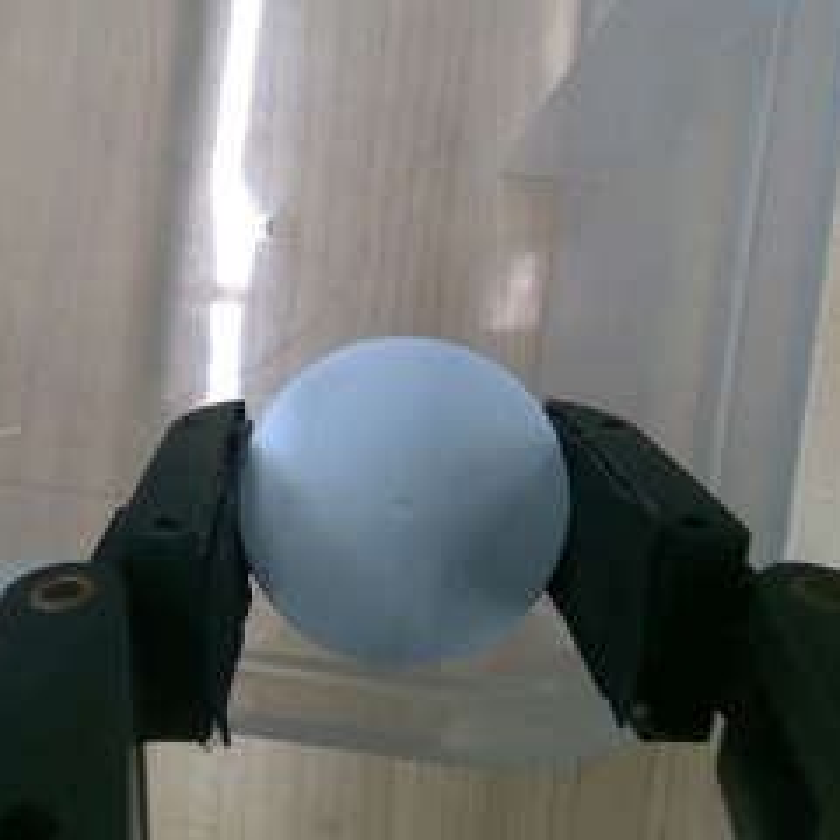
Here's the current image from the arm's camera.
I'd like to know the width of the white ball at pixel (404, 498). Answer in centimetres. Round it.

4 centimetres

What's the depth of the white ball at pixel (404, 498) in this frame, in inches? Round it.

3 inches

